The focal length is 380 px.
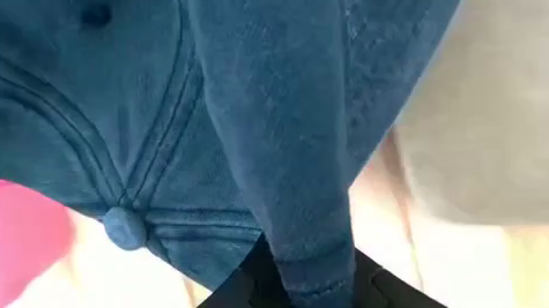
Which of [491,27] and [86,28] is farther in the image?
[491,27]

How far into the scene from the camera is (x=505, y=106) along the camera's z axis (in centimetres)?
20.5

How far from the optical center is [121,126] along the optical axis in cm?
12.9

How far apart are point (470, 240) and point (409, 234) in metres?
0.035

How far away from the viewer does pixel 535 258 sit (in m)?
0.213

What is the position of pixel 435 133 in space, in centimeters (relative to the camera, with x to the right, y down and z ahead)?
(8.8, -1.1, 20.9)

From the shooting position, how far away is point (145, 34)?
12.9 cm

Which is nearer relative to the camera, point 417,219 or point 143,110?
point 143,110

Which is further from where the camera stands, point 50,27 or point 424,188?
point 424,188

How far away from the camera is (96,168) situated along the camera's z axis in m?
0.131

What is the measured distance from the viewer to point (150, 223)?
129 mm

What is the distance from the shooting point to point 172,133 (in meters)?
0.126

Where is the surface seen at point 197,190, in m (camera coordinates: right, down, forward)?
(-0.026, 0.013, 0.124)

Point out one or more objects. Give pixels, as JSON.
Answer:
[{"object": "top button", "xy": [124, 231]}]

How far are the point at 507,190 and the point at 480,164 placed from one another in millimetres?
22

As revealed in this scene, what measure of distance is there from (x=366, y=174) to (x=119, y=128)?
0.137m

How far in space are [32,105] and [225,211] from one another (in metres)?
0.080

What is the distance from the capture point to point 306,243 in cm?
7.2
